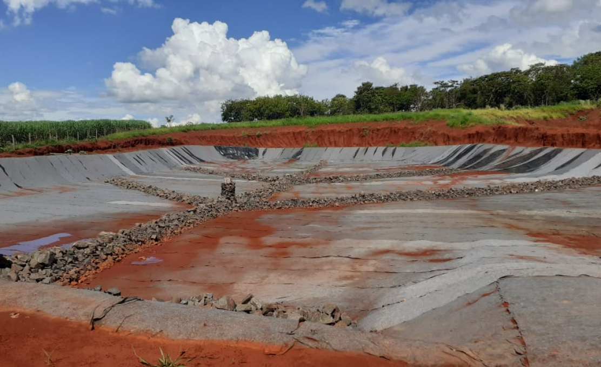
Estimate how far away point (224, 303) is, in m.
5.32
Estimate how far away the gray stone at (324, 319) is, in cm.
488.7
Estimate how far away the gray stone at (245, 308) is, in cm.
516.0
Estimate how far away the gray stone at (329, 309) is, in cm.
528.9
